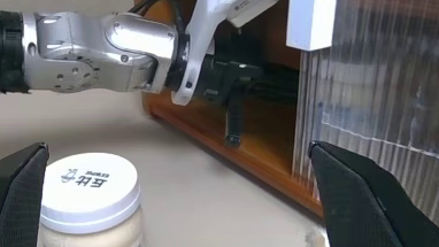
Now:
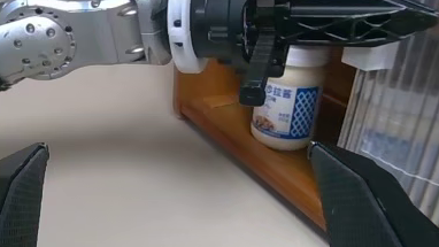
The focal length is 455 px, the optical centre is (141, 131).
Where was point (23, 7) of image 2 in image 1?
moved
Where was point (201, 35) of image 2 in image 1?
moved
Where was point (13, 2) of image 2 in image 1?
moved
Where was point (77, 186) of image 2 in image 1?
hidden
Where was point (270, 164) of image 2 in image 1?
[239, 149]
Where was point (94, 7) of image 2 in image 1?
moved
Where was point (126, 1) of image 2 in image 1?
moved
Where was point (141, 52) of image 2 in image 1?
moved
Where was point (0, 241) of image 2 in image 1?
on the gripper
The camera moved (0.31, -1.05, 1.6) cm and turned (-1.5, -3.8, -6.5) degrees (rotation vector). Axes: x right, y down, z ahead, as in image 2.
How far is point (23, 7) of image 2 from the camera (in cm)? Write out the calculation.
Same point in image 1: it moved, so can't triangulate
Estimated depth ≈ 26.1 cm
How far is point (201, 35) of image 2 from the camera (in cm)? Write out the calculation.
Same point in image 1: it moved, so can't triangulate
Estimated depth ≈ 23.6 cm
